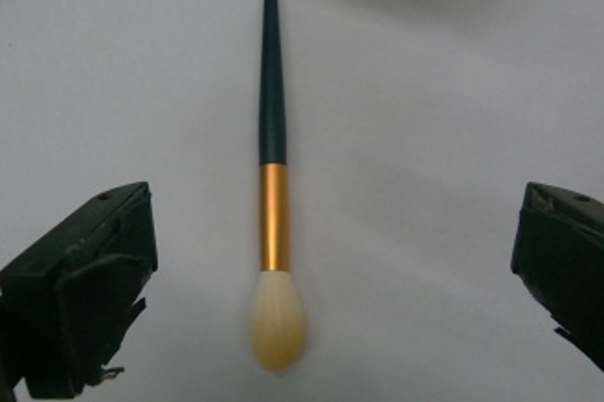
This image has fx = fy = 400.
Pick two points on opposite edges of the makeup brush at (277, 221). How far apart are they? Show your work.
Real span ≈ 16.9 cm
Endpoints: (277, 10), (277, 369)
Span in pixels = 369 - 10 = 359 px
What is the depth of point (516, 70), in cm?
18.0
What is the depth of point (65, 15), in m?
0.23
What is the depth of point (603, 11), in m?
0.18
